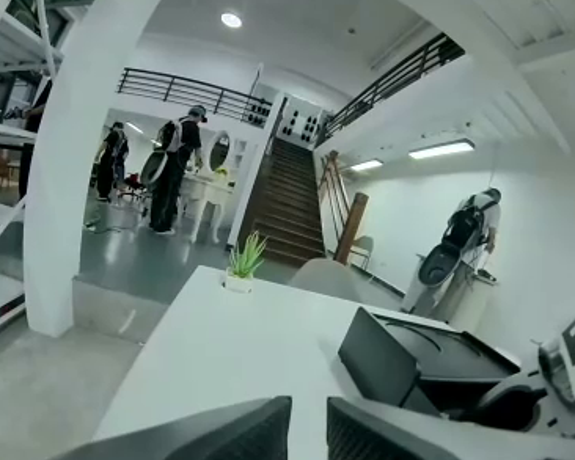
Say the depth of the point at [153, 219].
294.8cm
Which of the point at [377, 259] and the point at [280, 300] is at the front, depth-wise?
The point at [280, 300]
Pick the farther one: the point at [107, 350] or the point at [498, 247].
The point at [498, 247]
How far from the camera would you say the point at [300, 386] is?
21.8cm
